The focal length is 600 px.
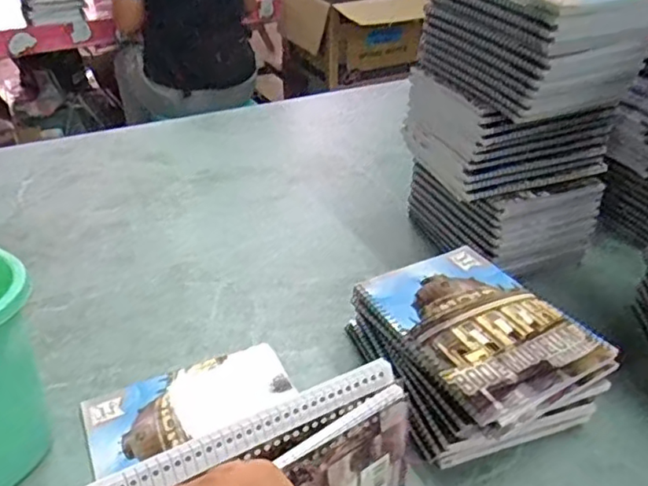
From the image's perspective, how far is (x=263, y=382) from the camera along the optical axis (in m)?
0.61

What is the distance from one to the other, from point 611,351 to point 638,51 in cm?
35.3

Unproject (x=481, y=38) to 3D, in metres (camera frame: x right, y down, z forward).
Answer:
(0.171, -0.222, 0.650)

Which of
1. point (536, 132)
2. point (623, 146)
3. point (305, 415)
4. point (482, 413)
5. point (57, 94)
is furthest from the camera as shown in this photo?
point (57, 94)

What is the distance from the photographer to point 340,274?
0.78 meters

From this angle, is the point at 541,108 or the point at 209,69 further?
the point at 209,69

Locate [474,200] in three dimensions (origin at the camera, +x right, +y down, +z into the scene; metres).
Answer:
(0.179, -0.050, 0.712)

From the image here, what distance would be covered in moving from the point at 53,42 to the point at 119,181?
51.10 inches

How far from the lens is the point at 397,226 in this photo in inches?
34.49

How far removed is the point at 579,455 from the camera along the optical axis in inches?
21.90

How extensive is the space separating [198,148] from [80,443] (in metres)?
0.66

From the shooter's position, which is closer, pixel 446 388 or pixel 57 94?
pixel 446 388

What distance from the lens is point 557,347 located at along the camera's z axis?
536mm

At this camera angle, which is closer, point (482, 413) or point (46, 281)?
point (482, 413)

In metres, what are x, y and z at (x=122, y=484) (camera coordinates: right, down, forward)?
(-0.111, 0.133, 0.327)

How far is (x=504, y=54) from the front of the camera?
62.2 centimetres

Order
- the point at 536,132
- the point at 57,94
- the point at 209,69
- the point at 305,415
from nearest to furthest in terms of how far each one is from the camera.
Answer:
the point at 305,415, the point at 536,132, the point at 209,69, the point at 57,94

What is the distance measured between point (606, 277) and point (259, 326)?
0.48 meters

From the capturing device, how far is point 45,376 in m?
0.62

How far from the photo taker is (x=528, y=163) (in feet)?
2.35

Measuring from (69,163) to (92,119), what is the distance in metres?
1.31

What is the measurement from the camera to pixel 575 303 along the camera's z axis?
0.76 meters

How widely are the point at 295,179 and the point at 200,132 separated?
0.906 feet
